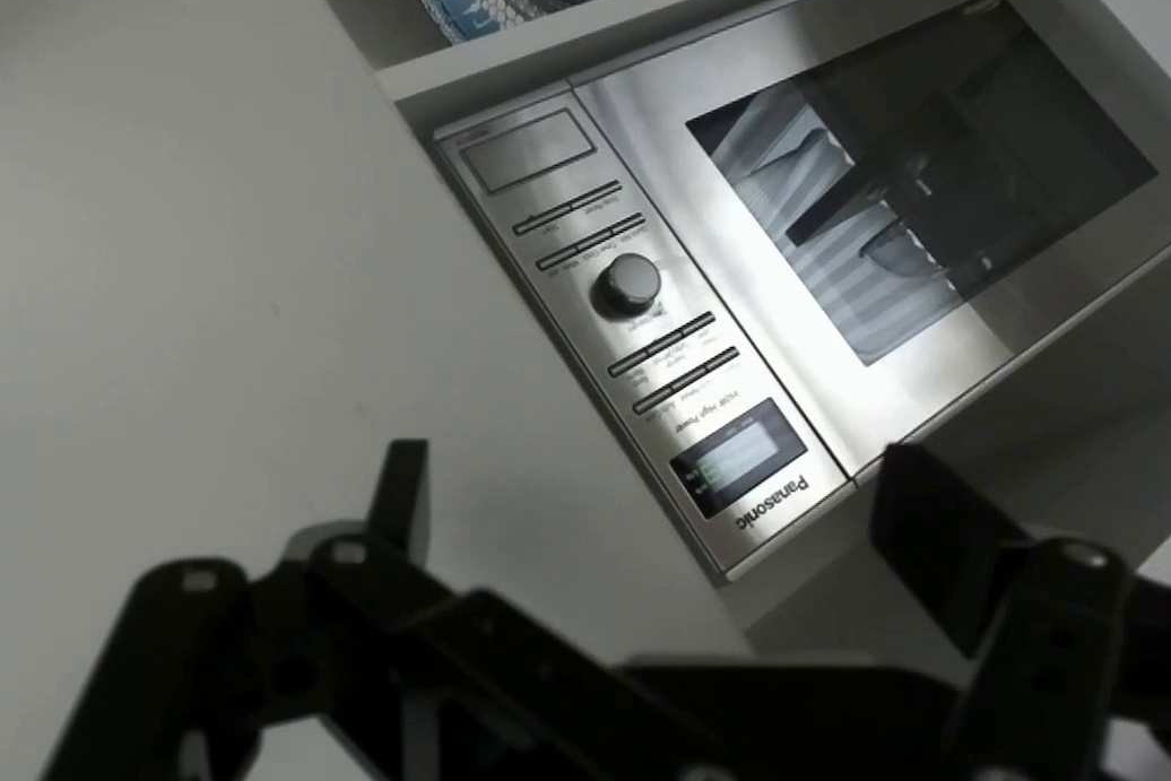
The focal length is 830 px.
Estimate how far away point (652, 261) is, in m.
0.411
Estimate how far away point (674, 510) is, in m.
0.383
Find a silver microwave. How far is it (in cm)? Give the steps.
Location: (812, 208)
Edge pixels: (732, 21), (975, 390)
Apparent size = √((975 − 732)² + (390 − 21)²) = 442 px
Real size ≈ 25.4 cm
Depth = focal length × real size / apparent size = 830 × 25.4 / 442 = 47.7 cm
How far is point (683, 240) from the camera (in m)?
0.434
